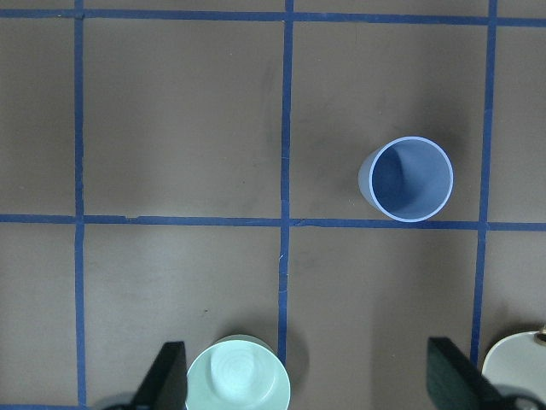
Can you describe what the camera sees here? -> The camera looks down on a grey-brown surface marked into a grid with blue lines. A blue cup stands in one of the grid squares, and a pale green round container and part of a white round object are near the bottom edge. Two dark gripper fingers also show at the bottom of the view.
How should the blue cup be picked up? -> Grip it gently by its sides or rim and keep it upright while lifting.
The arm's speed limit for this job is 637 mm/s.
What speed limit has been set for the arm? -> 637 mm/s
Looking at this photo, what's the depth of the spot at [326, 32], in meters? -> 0.46 meters
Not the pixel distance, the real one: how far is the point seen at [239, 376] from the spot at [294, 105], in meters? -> 0.34 meters
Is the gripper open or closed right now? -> The gripper is open, with a wide gap between its fingers.
